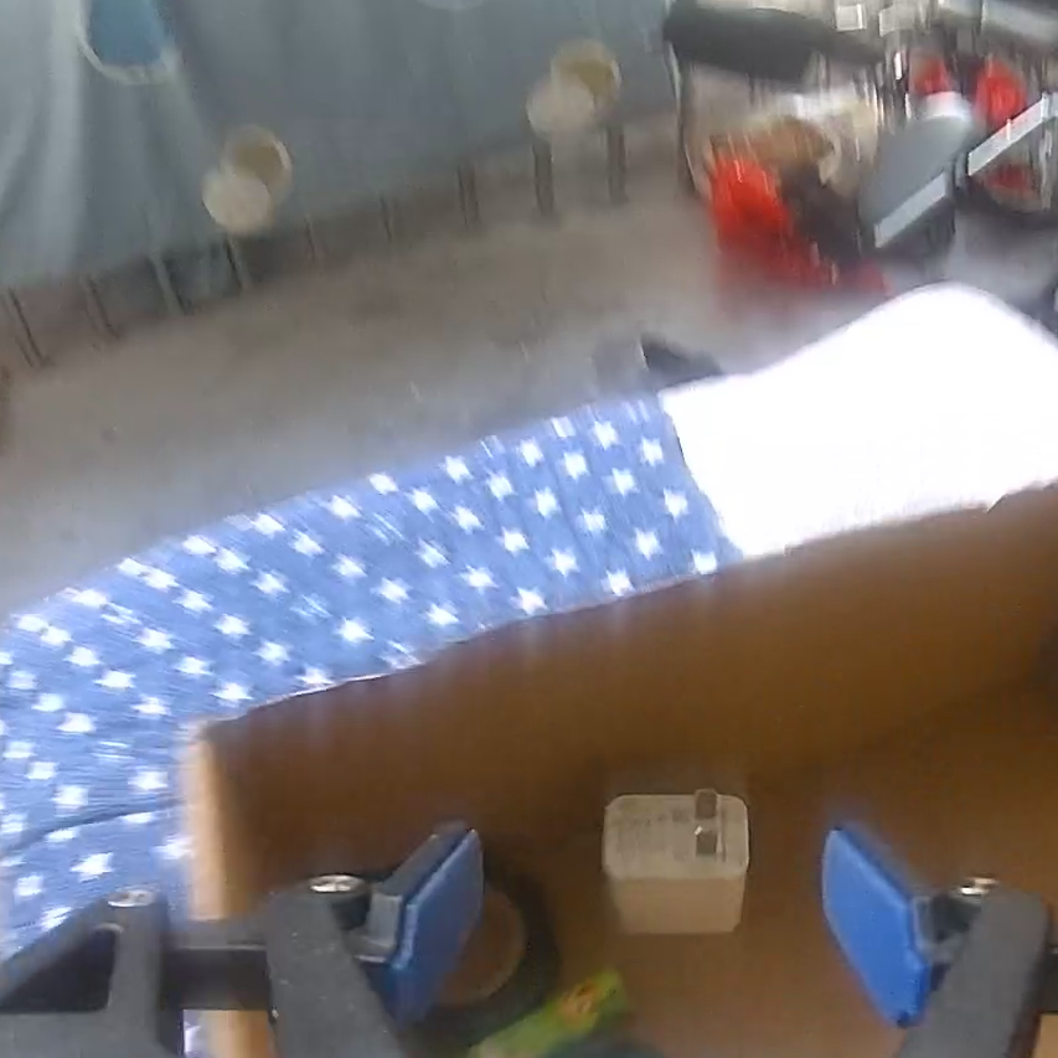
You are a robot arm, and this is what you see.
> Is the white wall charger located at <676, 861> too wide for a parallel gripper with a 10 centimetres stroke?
no
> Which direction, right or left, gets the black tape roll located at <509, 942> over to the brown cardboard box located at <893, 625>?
right
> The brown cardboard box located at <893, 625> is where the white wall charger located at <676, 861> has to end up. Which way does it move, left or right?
right
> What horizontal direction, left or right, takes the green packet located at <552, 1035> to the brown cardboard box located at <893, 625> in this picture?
right
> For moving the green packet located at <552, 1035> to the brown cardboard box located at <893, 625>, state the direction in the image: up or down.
up
